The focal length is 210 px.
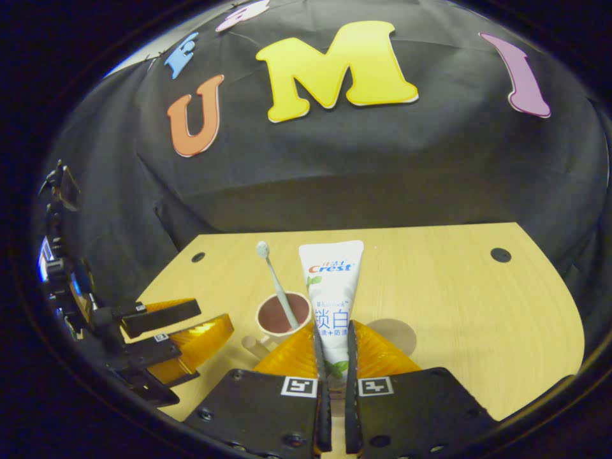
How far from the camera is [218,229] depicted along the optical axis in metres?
0.738

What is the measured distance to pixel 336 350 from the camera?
4.16 inches

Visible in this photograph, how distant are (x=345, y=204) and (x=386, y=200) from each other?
10.5cm

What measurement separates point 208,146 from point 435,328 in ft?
2.524

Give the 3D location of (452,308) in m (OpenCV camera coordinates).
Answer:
(0.235, 0.148, 0.245)

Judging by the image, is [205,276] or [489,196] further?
[205,276]

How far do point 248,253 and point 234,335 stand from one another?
28.6 cm

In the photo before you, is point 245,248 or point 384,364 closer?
point 384,364

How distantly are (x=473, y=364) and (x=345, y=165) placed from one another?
0.506m

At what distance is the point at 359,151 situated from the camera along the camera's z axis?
1.358ft

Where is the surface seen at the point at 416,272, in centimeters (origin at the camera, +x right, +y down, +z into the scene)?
(21.3, 9.6, 34.4)

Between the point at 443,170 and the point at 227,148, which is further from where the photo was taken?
the point at 227,148

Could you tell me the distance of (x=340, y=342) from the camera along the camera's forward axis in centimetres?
11.0

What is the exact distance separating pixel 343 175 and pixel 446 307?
0.387m

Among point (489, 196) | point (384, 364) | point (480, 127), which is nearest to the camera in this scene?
point (384, 364)

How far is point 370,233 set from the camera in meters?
0.506

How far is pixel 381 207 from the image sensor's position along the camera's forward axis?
47.6 cm

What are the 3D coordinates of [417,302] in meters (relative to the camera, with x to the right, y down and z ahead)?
(0.185, 0.141, 0.284)

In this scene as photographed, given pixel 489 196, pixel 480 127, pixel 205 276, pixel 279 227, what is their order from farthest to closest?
pixel 279 227 → pixel 205 276 → pixel 489 196 → pixel 480 127

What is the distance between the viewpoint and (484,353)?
0.149 m

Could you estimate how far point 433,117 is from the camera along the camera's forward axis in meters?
0.304

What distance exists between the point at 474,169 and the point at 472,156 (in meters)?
0.036

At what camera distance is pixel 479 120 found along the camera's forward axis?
0.258 metres
